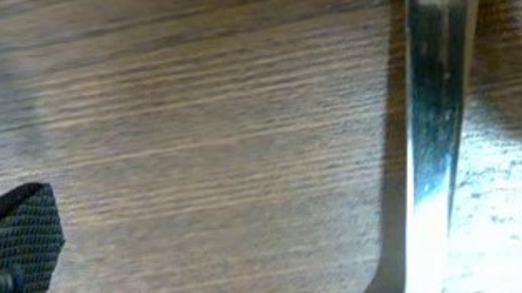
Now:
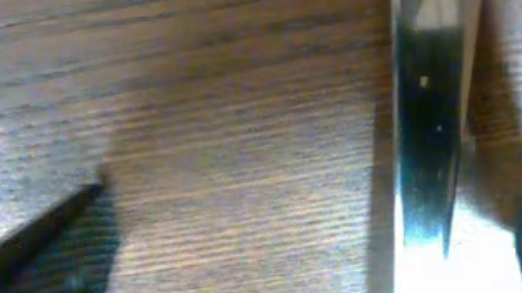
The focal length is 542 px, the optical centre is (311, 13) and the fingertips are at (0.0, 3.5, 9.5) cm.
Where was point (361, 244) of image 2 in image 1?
[375, 186]
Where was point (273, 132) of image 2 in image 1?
[298, 83]
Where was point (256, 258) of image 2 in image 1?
[281, 199]
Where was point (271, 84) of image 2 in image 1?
[296, 39]
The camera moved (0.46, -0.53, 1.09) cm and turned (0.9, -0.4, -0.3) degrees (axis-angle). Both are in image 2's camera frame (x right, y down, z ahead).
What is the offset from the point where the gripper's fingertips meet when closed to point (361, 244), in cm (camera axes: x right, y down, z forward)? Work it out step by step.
In image 1: (375, 186)
Lens distortion: small
Without the rotation = (375, 186) rotated by (-0.9, 0.4, 0.3) degrees = (378, 196)
Disparity in y = 196 - 244 = -48 px
Pixels from centre = 196 - 13 = 183 px
Depth = (focal length * move down - pixels from centre * move ahead) / disparity = (542 * (-0.53) - 183 * 1.09) / (-48) = (-287.26 - 199.47) / (-48) = -486.73 / (-48) = 10.1 cm
Right of the camera = (x - centre x) * depth / focal length = (361 - 311) * 10.1 / 542 = 0.9 cm
Down from the camera = (y - centre y) * depth / focal length = (244 - 13) * 10.1 / 542 = 4.3 cm
Offset = (right, down, depth) - fingertips = (0.9, 4.3, 10.1) - (0.0, 3.5, 9.5) = (0.9, 0.8, 0.6) cm
If I closed now, would that point be between the fingertips? maybe
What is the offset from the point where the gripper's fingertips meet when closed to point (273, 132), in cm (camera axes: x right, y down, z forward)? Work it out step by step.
In image 1: (298, 83)
Lens distortion: small
Without the rotation = (298, 83) rotated by (-0.9, 0.4, 0.3) degrees = (301, 92)
Disparity in y = 92 - 132 = -40 px
Pixels from centre = 92 - 13 = 79 px
Depth = (focal length * move down - pixels from centre * move ahead) / disparity = (542 * (-0.53) - 79 * 1.09) / (-40) = (-287.26 - 86.11) / (-40) = -373.37 / (-40) = 9.3 cm
Right of the camera = (x - centre x) * depth / focal length = (273 - 311) * 9.3 / 542 = -0.7 cm
Down from the camera = (y - centre y) * depth / focal length = (132 - 13) * 9.3 / 542 = 2.0 cm
Offset = (right, down, depth) - fingertips = (-0.7, 2.0, 9.3) - (0.0, 3.5, 9.5) = (-0.7, -1.5, -0.2) cm
If I closed now, would that point be between the fingertips? maybe
